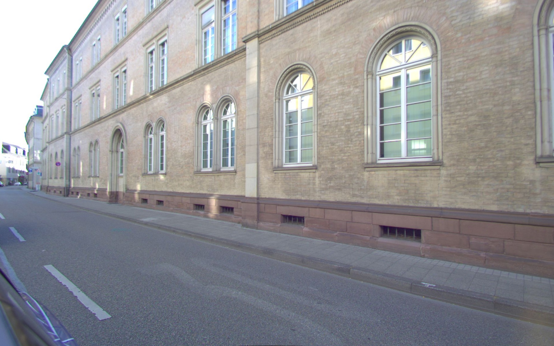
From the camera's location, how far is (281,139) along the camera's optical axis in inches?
333

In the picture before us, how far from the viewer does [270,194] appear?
8.49 metres

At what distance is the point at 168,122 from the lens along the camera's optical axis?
13763 mm

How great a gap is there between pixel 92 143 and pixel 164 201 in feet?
43.5

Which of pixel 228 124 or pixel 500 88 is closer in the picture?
pixel 500 88

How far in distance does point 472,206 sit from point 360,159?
229 cm

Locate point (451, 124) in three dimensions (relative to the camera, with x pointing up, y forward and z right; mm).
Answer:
(858, 5308, 3300)

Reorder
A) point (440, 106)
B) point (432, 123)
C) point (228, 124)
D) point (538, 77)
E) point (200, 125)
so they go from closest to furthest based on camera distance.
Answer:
point (538, 77)
point (440, 106)
point (432, 123)
point (228, 124)
point (200, 125)

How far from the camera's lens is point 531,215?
4.52 m

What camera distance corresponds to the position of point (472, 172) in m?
5.08

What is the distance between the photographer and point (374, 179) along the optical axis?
20.7 feet

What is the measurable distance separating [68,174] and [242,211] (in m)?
25.7

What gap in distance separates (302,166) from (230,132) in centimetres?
403

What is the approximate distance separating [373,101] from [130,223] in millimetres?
9841

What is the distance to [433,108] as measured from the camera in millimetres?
5688

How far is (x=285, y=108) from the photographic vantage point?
8.55 m

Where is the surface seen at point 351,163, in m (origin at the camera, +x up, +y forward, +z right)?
(0.19, 6.71, 1.83)

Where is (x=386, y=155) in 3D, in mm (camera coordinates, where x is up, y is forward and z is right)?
(381, 6791, 2675)

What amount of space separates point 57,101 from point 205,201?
29465 millimetres

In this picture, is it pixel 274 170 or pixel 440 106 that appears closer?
pixel 440 106

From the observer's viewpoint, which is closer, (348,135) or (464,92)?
(464,92)

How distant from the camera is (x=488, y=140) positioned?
4.94 metres

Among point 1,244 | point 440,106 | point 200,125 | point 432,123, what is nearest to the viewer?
point 440,106
